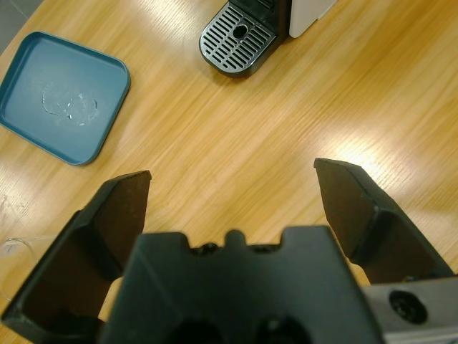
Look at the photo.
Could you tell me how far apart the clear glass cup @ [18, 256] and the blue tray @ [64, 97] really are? Approx. 26.1 cm.
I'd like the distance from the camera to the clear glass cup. Approx. 32.6 cm.
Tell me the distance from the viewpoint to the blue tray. Approx. 33.0 cm.
